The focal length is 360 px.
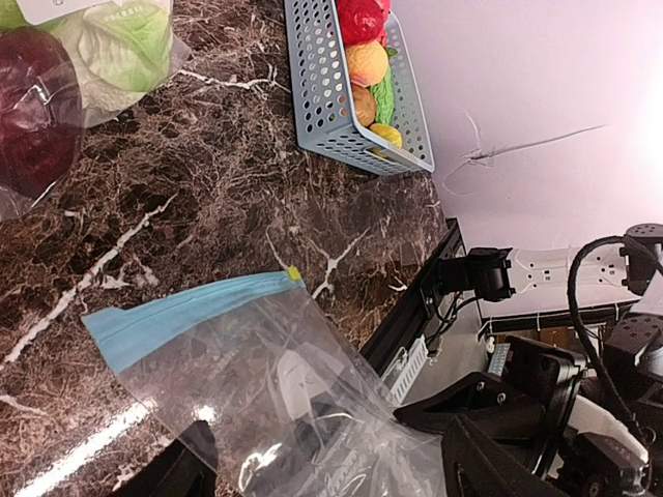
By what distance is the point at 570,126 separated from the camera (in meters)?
0.57

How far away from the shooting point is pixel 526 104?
0.60 meters

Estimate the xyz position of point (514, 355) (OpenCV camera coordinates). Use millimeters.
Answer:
(124, 68, 201)

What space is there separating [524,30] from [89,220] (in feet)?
2.56

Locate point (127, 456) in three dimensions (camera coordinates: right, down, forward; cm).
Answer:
(-13.5, 14.2, 19.2)

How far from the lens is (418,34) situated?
665mm

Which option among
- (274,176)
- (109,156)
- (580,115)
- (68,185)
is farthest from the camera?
(580,115)

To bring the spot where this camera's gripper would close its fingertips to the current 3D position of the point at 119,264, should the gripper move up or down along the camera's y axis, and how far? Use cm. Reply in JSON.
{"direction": "up", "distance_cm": 4.4}

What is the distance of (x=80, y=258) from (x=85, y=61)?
124 mm

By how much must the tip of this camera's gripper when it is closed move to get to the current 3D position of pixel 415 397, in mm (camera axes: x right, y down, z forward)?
(142, 175, 417)

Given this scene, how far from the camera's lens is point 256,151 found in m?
0.34

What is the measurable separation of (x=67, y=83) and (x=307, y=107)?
27.7cm

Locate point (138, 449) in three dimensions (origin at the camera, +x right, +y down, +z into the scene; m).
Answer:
(-0.130, 0.140, 0.199)

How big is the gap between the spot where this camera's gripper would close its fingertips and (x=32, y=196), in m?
0.17

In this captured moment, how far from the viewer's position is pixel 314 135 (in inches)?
14.23

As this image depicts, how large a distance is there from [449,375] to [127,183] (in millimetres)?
624

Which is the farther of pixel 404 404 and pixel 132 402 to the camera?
pixel 404 404

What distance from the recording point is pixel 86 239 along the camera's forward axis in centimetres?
20.1

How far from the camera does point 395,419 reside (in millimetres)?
171

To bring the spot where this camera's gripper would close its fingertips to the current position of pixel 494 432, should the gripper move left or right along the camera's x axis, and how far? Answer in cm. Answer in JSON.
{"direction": "right", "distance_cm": 8.6}

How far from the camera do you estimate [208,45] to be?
30.2 cm

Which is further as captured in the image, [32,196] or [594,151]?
[594,151]

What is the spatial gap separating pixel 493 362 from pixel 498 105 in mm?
639

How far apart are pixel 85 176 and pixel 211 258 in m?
0.12

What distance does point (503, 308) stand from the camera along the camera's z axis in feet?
2.62

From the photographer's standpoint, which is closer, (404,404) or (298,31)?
(298,31)

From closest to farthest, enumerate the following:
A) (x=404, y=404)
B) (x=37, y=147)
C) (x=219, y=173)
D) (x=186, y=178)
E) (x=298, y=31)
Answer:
(x=37, y=147) → (x=186, y=178) → (x=219, y=173) → (x=298, y=31) → (x=404, y=404)
